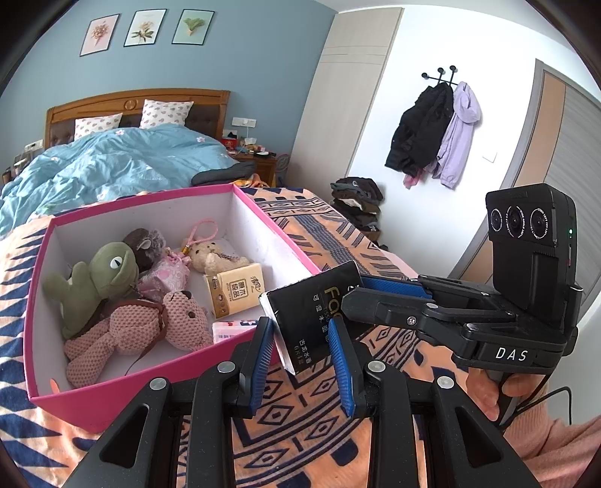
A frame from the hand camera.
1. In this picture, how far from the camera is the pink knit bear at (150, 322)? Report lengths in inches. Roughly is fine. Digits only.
7
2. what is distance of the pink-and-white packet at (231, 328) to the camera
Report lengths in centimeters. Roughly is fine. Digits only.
21
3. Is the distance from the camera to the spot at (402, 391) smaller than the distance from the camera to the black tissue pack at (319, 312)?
yes
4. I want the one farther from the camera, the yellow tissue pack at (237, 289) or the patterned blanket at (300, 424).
yellow tissue pack
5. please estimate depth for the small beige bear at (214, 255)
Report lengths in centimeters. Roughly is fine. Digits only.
27
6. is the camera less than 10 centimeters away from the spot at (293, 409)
no
